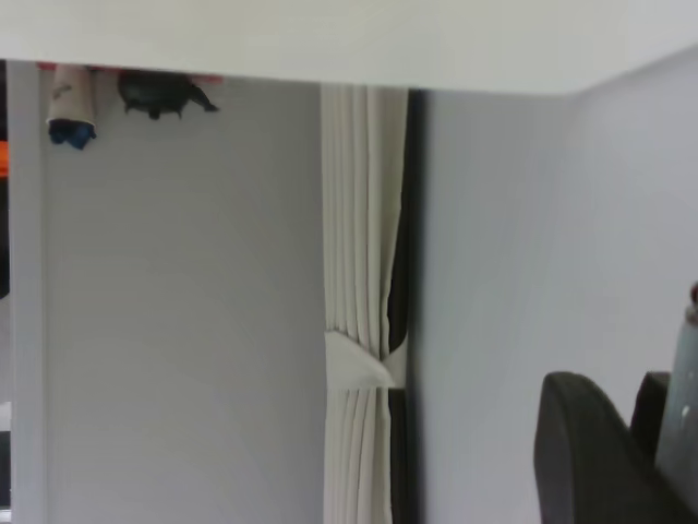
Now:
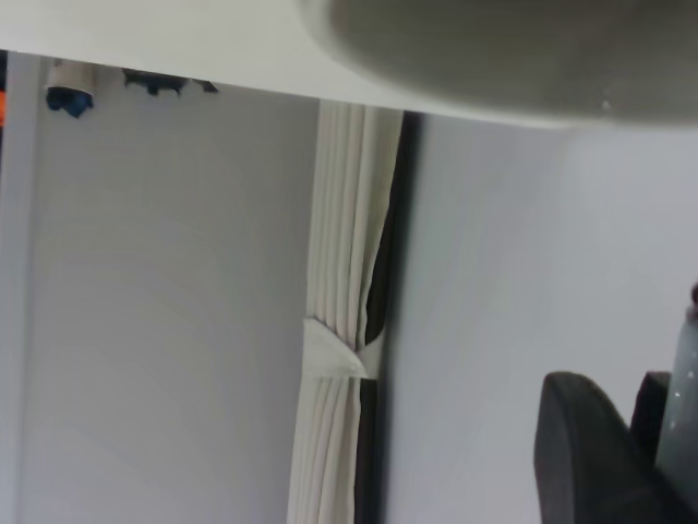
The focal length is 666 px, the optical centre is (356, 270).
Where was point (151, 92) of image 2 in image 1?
[152, 116]
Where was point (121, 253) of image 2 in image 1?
[134, 282]
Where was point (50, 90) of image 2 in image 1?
[52, 122]
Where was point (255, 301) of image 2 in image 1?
[273, 320]
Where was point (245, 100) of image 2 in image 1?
[248, 118]
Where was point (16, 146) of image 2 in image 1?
[22, 183]
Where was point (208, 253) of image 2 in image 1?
[222, 275]
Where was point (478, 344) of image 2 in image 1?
[509, 335]
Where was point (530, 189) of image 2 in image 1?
[550, 166]
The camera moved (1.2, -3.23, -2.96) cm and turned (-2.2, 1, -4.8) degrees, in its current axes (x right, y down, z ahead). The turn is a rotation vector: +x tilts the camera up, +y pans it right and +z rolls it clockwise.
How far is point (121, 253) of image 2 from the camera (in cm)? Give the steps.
In image 1: (134, 282)
Lens distortion: small
With the camera's turn undone = (134, 282) rotated by (2.2, -1, 4.8) degrees = (122, 237)
Shift in y = 237 − 253 = -16 px
Pixels from centre = 237 − 270 = -33 px
Depth = (focal length × move down − pixels from centre × move ahead) / shift = (666 × (-3.23) − (-33) × (-2.96)) / (-16) = (-2151.18 − 97.68) / (-16) = -2248.86 / (-16) = 140.6 cm
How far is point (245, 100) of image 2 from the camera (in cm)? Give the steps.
In image 1: (248, 118)
Lens distortion: small
With the camera's turn undone = (248, 118) rotated by (2.2, -1, 4.8) degrees = (249, 81)
Shift in y = 81 − 100 = -19 px
Pixels from centre = 81 − 270 = -189 px
Depth = (focal length × move down − pixels from centre × move ahead) / shift = (666 × (-3.23) − (-189) × (-2.96)) / (-19) = (-2151.18 − 559.44) / (-19) = -2710.62 / (-19) = 142.7 cm
